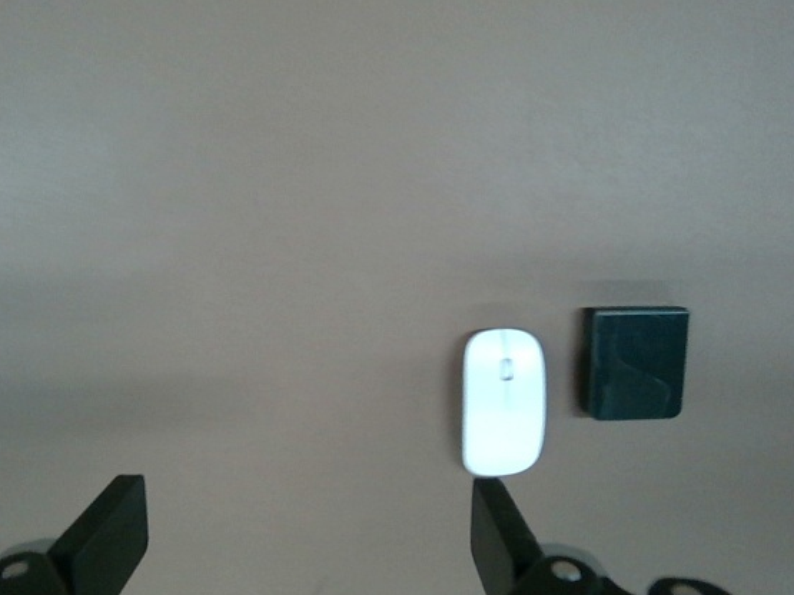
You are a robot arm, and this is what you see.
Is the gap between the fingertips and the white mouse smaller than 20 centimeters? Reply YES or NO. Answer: NO
